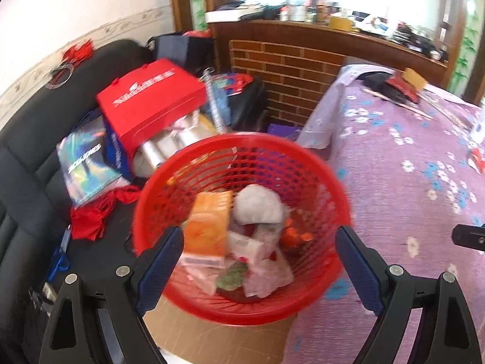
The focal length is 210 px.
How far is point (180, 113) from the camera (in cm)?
66.9
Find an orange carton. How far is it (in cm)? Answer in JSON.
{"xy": [209, 225], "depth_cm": 21.3}
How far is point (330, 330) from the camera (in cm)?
13.2
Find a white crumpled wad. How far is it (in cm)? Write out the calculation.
Location: (260, 205)
Edge pixels: (233, 205), (283, 204)
Size in the image = √((283 - 233)² + (205 - 204)²) = 50 px
True size ≈ 6.5 cm
Depth = focal length · true size / size in the image = 210 · 6.5 / 50 = 27.3 cm
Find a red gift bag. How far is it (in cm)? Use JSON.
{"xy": [153, 104], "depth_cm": 60.1}
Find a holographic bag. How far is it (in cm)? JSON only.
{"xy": [86, 165], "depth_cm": 51.7}
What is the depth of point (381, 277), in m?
0.064
